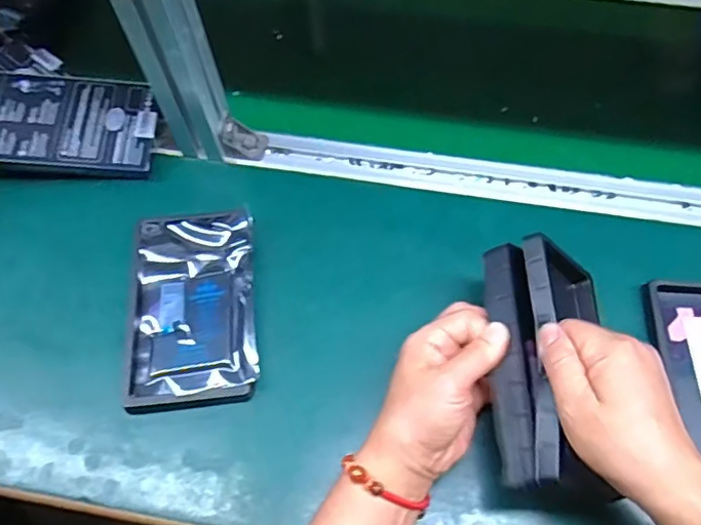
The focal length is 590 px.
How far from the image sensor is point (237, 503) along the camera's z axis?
401 millimetres

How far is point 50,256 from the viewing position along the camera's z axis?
505 mm

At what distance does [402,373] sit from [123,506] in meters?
0.21

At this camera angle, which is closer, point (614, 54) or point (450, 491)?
point (450, 491)

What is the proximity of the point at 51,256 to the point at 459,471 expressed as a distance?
37.2cm

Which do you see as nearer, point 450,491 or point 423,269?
point 450,491

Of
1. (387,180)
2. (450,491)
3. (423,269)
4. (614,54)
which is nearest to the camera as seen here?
(450,491)

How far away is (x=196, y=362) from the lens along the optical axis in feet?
1.46

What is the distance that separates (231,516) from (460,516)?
0.501 feet

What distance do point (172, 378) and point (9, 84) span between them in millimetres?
321

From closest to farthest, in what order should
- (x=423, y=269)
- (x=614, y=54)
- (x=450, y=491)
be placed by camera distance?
1. (x=450, y=491)
2. (x=423, y=269)
3. (x=614, y=54)

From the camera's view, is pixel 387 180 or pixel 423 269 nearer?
pixel 423 269

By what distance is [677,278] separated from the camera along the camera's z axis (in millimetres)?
473

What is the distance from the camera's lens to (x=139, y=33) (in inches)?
17.00

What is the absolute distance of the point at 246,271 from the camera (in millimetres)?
478

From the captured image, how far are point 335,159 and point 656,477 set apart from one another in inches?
14.48

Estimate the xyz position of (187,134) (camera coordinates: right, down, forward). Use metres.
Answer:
(-0.144, -0.113, 0.526)

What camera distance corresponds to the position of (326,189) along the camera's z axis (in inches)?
21.35

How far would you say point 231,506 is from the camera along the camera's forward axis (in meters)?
0.40

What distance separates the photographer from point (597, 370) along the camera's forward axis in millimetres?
325

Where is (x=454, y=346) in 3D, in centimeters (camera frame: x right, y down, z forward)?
(6.7, 5.4, 38.1)

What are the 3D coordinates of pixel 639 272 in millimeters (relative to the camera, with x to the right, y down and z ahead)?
(236, 8, 477)

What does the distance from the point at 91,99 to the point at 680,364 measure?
0.54 m
